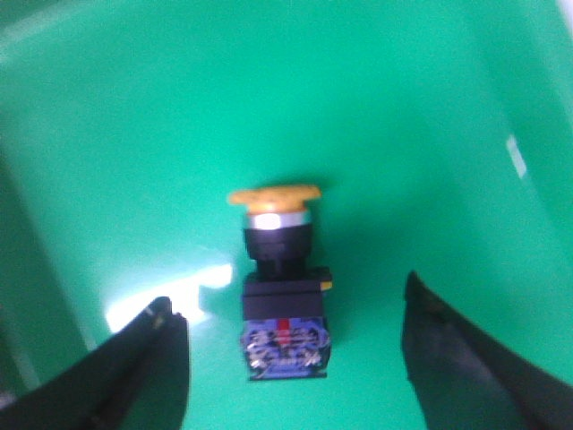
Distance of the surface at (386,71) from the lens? 20.3 cm
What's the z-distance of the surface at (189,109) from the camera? 20.7 cm
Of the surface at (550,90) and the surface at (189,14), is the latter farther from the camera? yes
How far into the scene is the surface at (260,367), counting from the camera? 17.4 cm
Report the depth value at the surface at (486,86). 19.4 cm
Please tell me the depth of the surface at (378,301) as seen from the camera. 20.0 cm
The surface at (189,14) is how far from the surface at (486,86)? 13.8 cm
